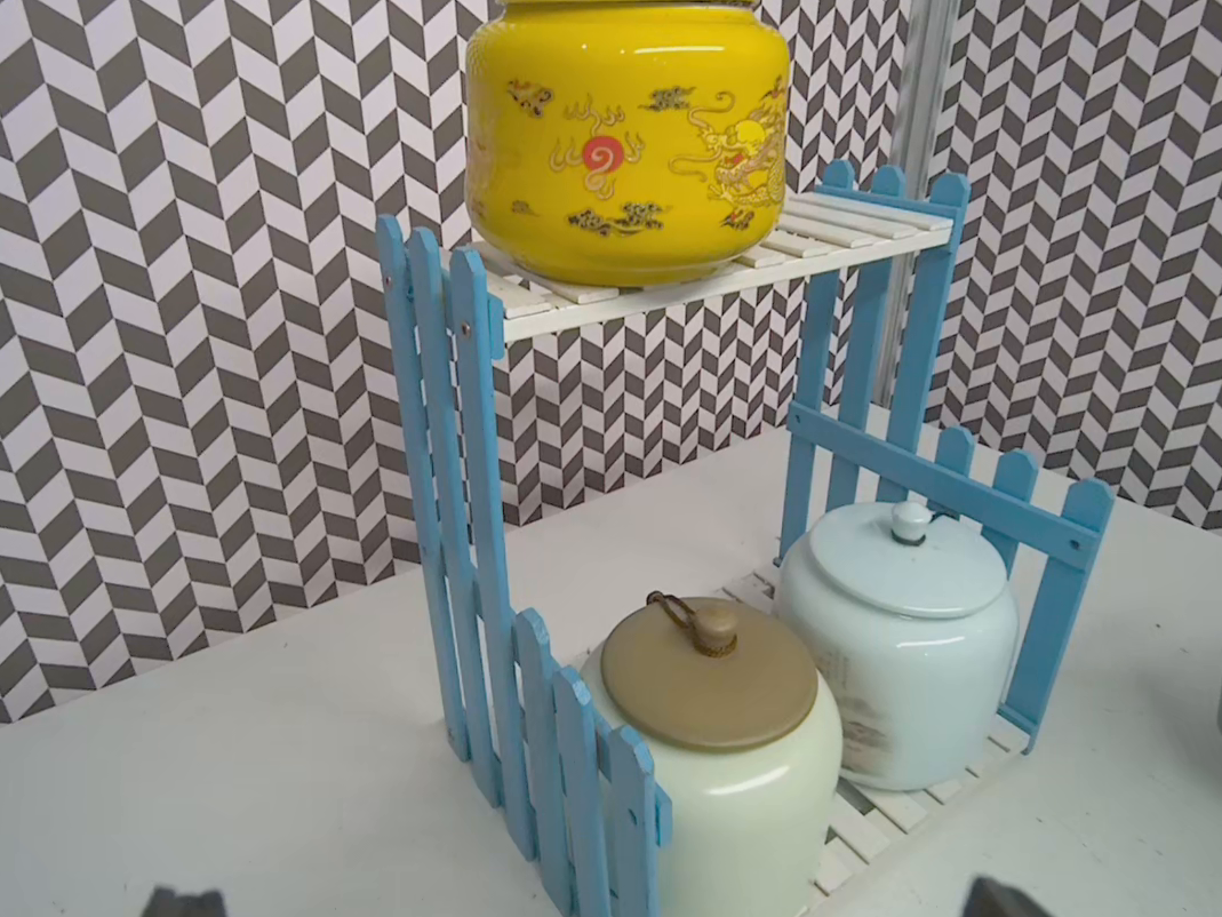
- Give me the range from the camera to the yellow canister at (630, 68). Use cm. Tell me briefly.
- About 25.5 cm from the camera.
- Ignore everything else; how wide is the lid at (707, 668), in cm? Tell me briefly.
- roughly 6.7 cm
- I want to know how far the blue side fence at (569, 802) is from the camera. Use cm. Tell me briefly.
- Close to 31.6 cm.
- distance camera the lid at (707, 668)
Use cm. Tell me briefly.
- Roughly 35.3 cm from the viewpoint.
- what length is the lid at (707, 668)
Use cm. Tell me briefly.
- Maybe 9.6 cm.
